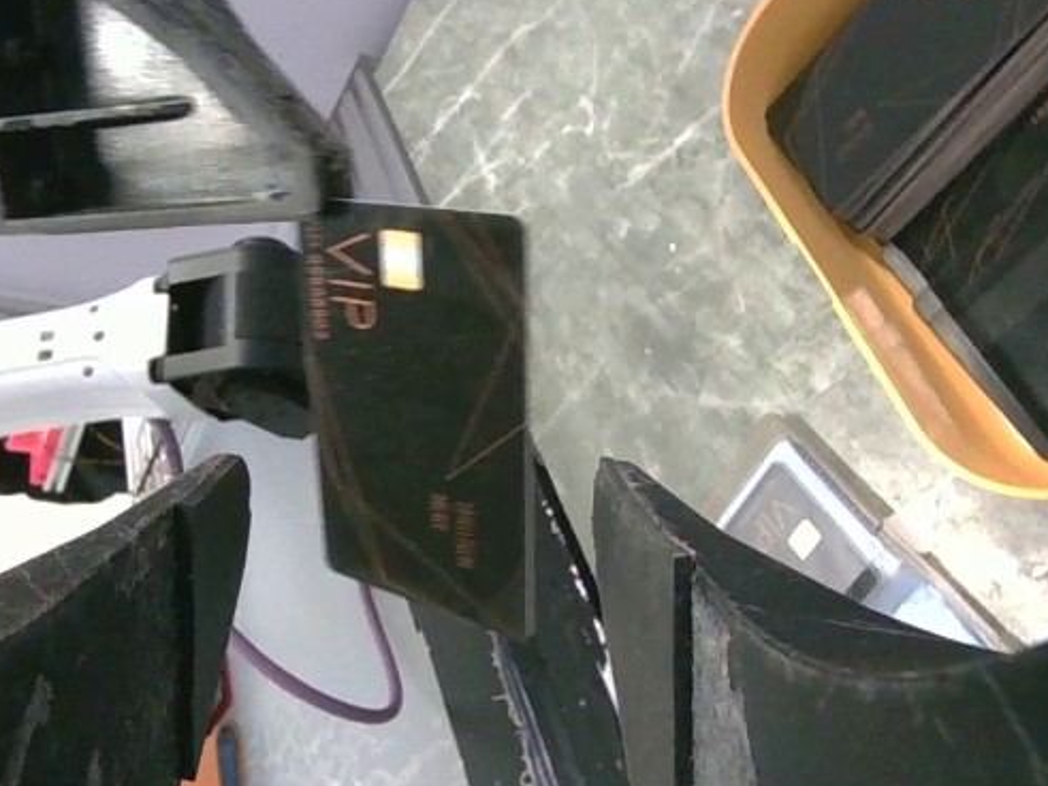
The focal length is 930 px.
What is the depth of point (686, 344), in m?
0.375
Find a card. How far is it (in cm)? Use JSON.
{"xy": [410, 268], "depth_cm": 17.4}
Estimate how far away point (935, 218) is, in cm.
28.1
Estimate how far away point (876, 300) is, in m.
0.281
